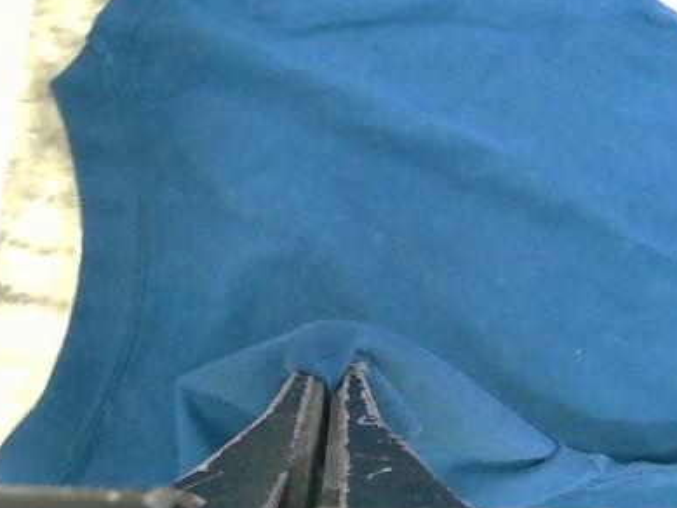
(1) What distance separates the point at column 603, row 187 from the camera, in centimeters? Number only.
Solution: 34.4
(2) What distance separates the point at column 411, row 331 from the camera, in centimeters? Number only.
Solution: 30.7
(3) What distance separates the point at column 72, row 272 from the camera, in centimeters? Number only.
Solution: 26.8
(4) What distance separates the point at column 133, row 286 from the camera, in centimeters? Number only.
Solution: 27.4
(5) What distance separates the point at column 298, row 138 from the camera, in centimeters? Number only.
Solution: 29.7
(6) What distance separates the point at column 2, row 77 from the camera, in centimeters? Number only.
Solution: 26.4
